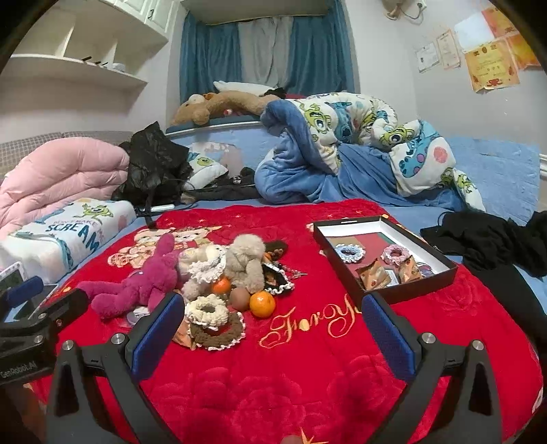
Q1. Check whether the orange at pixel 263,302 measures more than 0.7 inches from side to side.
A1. Yep.

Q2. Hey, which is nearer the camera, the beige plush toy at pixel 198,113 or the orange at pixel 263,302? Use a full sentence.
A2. Of the beige plush toy at pixel 198,113 and the orange at pixel 263,302, the one in front from the camera's view is the orange.

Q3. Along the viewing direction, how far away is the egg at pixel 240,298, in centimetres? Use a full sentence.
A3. The camera sees the egg at pixel 240,298 at a depth of 29.1 centimetres.

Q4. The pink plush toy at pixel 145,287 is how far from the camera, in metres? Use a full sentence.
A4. Relative to the camera, the pink plush toy at pixel 145,287 sits at a depth of 0.270 metres.

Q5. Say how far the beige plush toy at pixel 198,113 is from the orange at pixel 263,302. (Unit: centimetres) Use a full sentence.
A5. Measured point to point, the beige plush toy at pixel 198,113 and the orange at pixel 263,302 are 139.4 centimetres apart.

